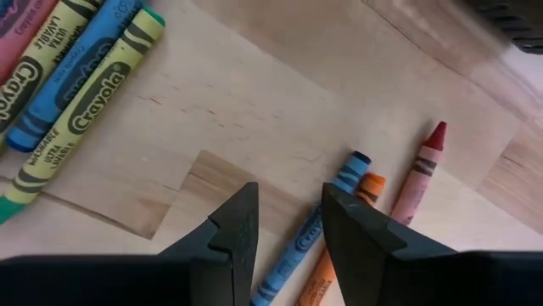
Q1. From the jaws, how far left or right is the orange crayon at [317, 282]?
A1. 11mm to the right

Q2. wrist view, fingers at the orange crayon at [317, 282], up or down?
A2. down

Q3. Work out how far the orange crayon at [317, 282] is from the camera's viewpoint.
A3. approx. 122mm

